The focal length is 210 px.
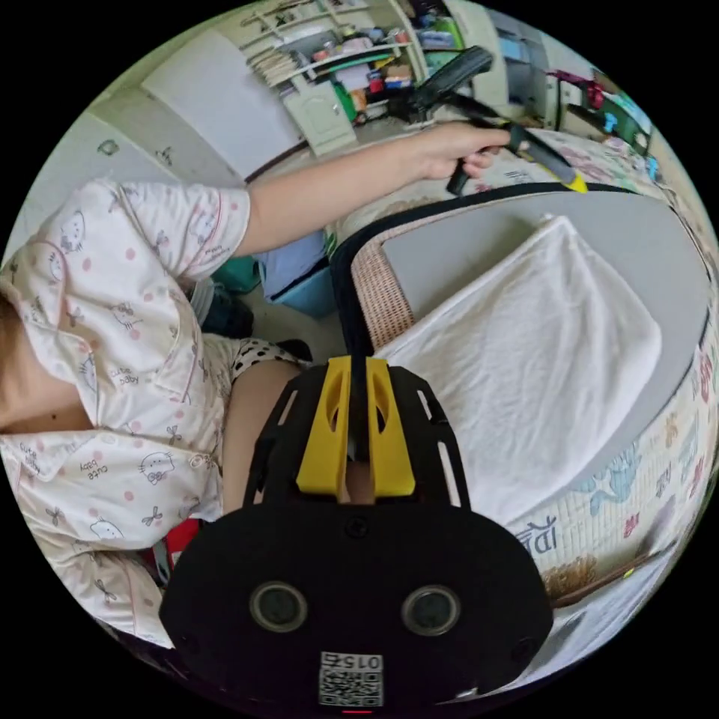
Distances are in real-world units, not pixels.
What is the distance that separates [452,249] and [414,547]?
12.83 inches

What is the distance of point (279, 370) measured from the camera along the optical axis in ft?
1.356

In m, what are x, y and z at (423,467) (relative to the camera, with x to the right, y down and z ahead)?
(0.023, 0.034, 0.065)

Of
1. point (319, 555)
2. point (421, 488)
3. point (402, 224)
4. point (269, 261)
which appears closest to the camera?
point (319, 555)

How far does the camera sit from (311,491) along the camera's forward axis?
60 mm

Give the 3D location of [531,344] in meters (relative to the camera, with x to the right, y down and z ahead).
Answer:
(0.190, -0.024, 0.183)

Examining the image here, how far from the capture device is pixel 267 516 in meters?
0.046

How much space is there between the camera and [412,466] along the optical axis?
65 mm

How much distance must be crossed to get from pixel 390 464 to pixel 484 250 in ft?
0.994

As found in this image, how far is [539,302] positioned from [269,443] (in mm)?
295

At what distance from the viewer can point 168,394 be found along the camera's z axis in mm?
213

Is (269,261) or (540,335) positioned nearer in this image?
(540,335)

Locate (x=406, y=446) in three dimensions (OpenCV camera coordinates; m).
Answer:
(0.018, 0.029, 0.071)

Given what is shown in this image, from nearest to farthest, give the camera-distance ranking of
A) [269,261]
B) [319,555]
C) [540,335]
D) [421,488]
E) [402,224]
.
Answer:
[319,555], [421,488], [540,335], [402,224], [269,261]

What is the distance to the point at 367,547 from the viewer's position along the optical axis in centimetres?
4.0

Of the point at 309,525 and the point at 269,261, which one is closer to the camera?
the point at 309,525

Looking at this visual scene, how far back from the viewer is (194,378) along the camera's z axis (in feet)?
0.849

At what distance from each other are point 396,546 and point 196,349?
1.141 feet

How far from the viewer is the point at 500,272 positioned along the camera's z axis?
21.5cm

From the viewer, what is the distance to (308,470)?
0.064 m

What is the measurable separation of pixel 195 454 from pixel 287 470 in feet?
1.035

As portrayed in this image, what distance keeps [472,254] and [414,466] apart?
29.2cm

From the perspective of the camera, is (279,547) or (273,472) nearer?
(279,547)
